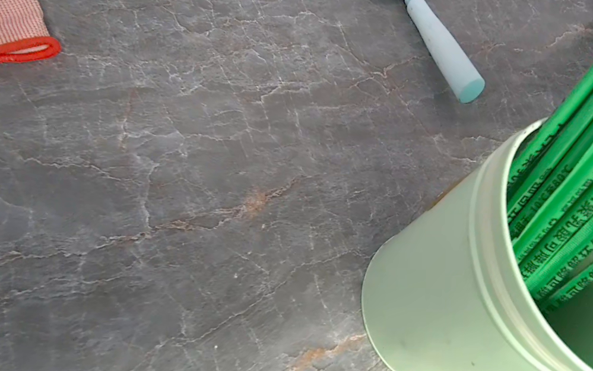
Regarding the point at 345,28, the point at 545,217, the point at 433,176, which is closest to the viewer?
the point at 545,217

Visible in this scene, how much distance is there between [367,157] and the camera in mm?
305

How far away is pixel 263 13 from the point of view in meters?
0.34

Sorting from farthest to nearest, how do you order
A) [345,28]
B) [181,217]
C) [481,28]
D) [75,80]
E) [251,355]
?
[481,28]
[345,28]
[75,80]
[181,217]
[251,355]

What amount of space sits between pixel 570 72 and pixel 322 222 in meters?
0.33

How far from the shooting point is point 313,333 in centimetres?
25.1

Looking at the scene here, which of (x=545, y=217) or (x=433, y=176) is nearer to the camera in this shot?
(x=545, y=217)

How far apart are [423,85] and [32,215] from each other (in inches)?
11.09

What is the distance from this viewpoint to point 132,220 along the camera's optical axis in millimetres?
262

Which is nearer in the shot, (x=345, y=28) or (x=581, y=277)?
(x=581, y=277)

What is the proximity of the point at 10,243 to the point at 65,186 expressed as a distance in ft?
0.12

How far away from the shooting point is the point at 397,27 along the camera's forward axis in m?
0.36

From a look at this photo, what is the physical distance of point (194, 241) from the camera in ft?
0.86

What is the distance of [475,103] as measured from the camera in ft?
1.14

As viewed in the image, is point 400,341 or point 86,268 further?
point 86,268

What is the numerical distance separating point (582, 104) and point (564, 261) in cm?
6.2

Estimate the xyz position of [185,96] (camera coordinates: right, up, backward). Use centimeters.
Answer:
(-6.9, 5.4, -29.9)

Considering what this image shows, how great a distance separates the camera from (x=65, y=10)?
0.31 meters

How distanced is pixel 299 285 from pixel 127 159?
4.95 inches

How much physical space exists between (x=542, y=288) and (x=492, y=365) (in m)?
0.04

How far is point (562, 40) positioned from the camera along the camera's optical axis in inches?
15.97

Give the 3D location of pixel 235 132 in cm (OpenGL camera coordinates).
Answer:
(-3.8, 3.3, -29.5)

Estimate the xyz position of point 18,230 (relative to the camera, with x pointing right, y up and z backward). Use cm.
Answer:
(-14.1, -2.4, -25.2)
